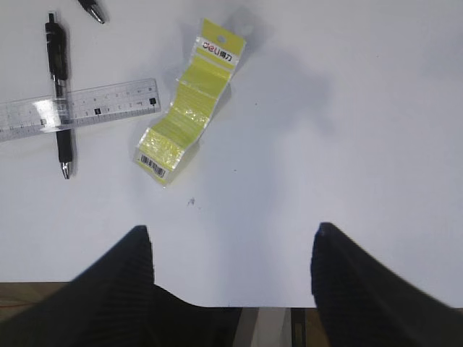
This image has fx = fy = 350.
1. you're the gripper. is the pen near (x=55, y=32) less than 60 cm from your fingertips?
Yes
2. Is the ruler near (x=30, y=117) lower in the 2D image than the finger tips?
No
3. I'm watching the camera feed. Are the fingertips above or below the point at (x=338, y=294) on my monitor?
Above
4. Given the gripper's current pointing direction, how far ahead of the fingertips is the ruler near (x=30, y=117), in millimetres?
Roughly 228 mm
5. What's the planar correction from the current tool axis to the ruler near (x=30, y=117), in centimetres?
Left 18.3 cm, down 2.9 cm
